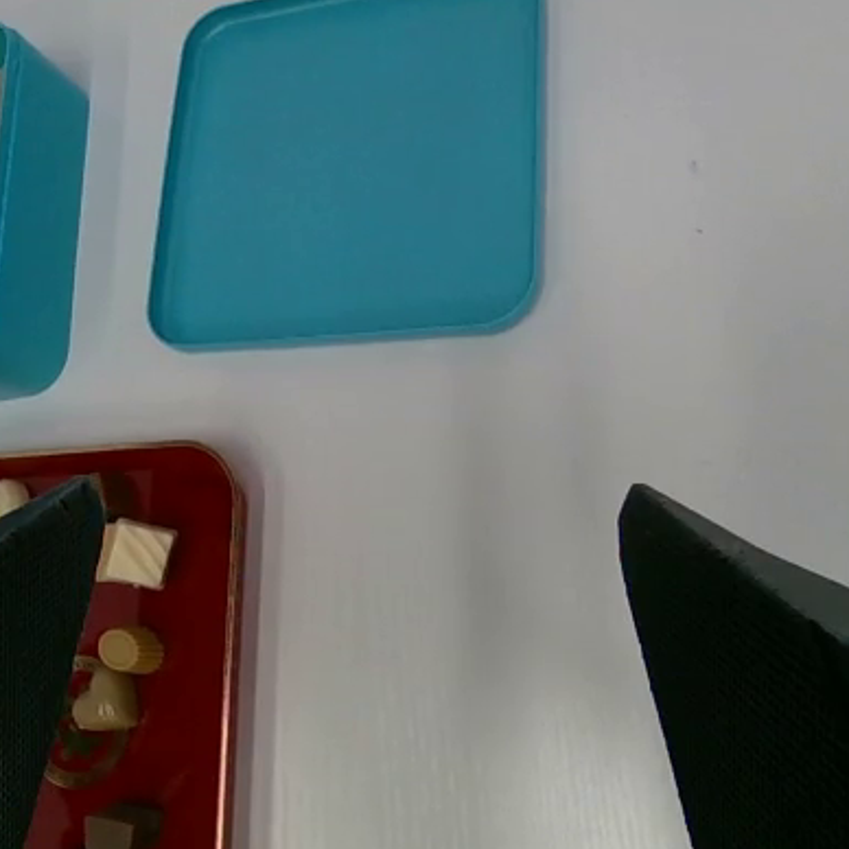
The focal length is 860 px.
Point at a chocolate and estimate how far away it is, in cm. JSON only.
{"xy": [134, 552], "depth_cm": 36.1}
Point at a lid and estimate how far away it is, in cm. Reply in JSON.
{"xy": [353, 152], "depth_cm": 39.7}
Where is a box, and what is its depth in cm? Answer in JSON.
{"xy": [31, 208], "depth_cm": 41.2}
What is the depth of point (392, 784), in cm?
32.0
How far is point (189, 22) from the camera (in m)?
0.46
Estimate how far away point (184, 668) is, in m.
0.36
